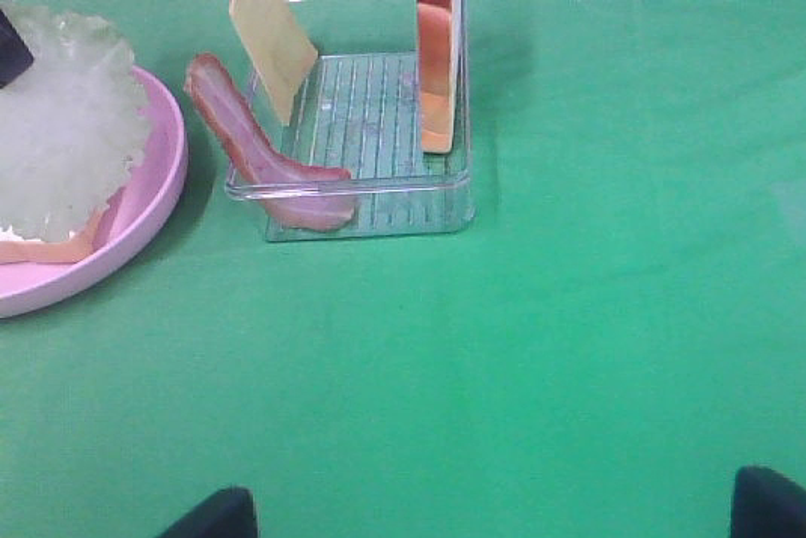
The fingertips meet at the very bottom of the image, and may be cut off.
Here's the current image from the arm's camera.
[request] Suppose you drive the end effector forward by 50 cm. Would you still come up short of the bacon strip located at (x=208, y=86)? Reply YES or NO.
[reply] NO
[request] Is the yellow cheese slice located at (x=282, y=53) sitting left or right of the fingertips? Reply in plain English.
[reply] To bring the tool in line with the yellow cheese slice located at (x=282, y=53), nudge it left.
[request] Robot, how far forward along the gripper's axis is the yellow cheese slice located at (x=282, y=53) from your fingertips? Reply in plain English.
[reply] To be level with the yellow cheese slice located at (x=282, y=53), the gripper must still advance 41.2 cm.
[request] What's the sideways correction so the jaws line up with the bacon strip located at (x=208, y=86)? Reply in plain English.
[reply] Taken left-right from the claw, the bacon strip located at (x=208, y=86) is located 13.1 cm to the left.
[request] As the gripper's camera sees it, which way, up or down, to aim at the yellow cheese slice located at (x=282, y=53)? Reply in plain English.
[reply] In the camera picture, the jaws need to travel toward the yellow cheese slice located at (x=282, y=53) by going up.
